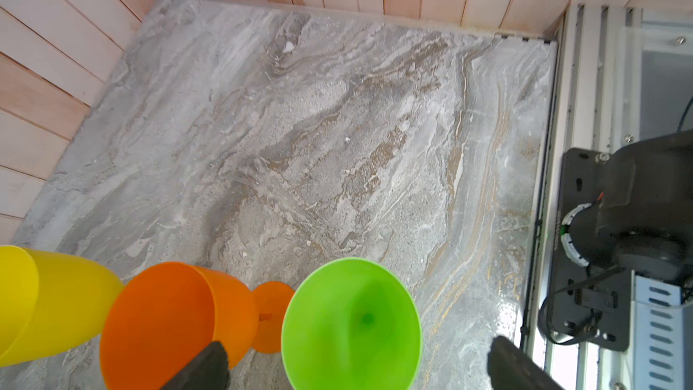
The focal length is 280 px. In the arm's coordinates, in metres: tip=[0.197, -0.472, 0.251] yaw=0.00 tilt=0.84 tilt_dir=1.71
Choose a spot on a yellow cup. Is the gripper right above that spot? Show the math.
Yellow cup: pixel (41, 297)
Where the gripper would land: (389, 319)
Gap right in the image ≈ -0.243 m
Gap up in the image ≈ 0.019 m
Image right, in the arm's axes = (cos(yaw), sin(yaw)) = (cos(0.00), sin(0.00)) = (1.000, 0.000)
Image up, in the arm's axes = (-sin(yaw), cos(yaw)) = (0.000, 1.000)
Move = gap right * image right + gap up * image up = -0.243 * (1.000, 0.000) + 0.019 * (0.000, 1.000) = (-0.243, 0.019) m
Target = tip + move = (0.197, -0.472) + (-0.243, 0.019) = (-0.046, -0.453) m
Length of the move = sqrt((-0.243)^2 + 0.019^2) = 0.244 m
Lined up (within 0.02 m)? 0.244 >= 0.02, so no
